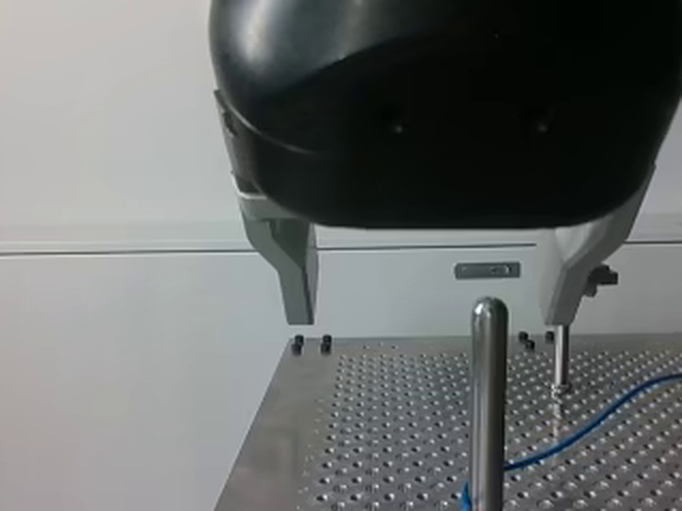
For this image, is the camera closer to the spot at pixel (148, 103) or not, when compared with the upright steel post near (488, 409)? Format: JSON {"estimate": false}
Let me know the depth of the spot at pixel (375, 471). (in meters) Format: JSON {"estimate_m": 0.416}
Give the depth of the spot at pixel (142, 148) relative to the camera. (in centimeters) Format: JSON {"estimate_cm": 134.1}
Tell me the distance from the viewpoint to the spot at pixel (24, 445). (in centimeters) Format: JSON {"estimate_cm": 123.4}
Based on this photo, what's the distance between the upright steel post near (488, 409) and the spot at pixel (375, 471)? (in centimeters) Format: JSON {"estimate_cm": 22.7}
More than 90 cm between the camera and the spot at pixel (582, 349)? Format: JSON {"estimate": false}
